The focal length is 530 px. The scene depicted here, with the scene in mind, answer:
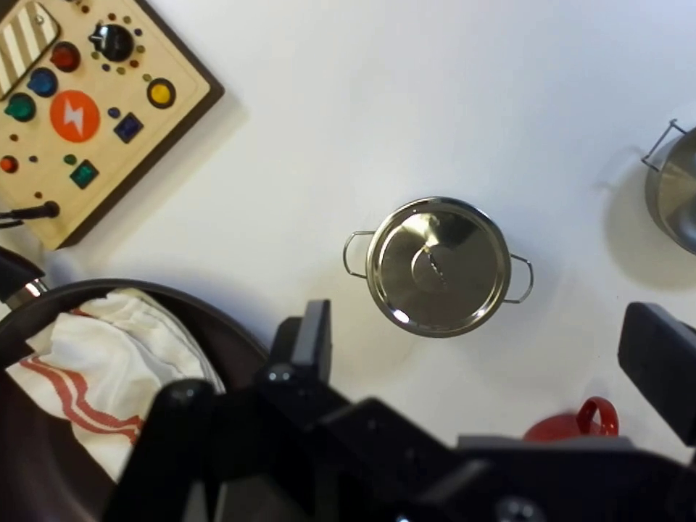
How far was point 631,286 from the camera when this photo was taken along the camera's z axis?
1.344ft

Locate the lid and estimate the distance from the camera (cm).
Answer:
(442,289), 36.1 cm

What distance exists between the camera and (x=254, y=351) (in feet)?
1.550

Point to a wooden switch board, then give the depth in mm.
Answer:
(72, 115), 440 mm

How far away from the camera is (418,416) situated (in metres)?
0.460

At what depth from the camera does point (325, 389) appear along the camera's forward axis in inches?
4.38

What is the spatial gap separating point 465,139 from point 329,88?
0.375 feet

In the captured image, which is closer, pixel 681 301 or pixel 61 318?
pixel 681 301

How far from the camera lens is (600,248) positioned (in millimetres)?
408

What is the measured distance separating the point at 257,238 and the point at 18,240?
0.218 metres

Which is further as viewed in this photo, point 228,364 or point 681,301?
point 228,364

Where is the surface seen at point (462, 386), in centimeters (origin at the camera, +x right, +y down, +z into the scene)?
(9.7, 10.7, 44.8)

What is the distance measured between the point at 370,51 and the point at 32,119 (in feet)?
0.924

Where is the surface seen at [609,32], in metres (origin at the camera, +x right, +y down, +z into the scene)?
(0.190, -0.167, 0.379)

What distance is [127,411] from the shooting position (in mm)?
448

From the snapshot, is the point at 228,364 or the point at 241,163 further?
the point at 228,364

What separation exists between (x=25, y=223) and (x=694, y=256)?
0.546 m

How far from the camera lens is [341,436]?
0.295 feet

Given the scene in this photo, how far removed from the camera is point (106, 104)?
43.4 cm
